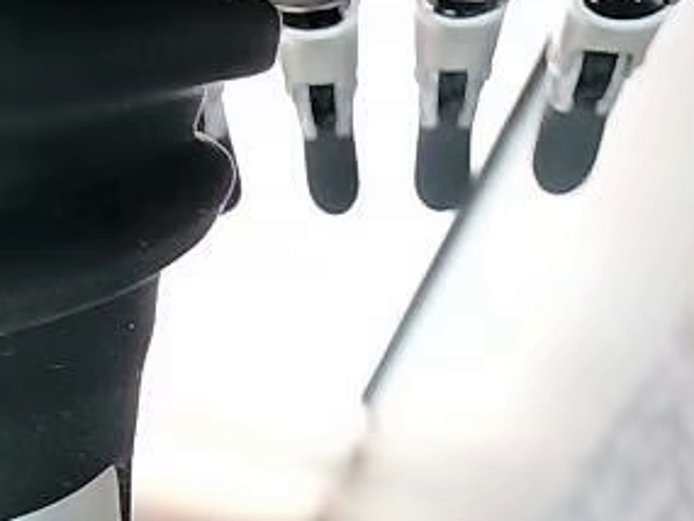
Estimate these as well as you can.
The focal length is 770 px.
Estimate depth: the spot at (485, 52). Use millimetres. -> 156mm
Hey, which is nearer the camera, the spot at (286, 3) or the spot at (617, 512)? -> The spot at (286, 3)
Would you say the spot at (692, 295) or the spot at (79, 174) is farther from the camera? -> The spot at (692, 295)
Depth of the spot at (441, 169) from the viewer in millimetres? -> 171mm
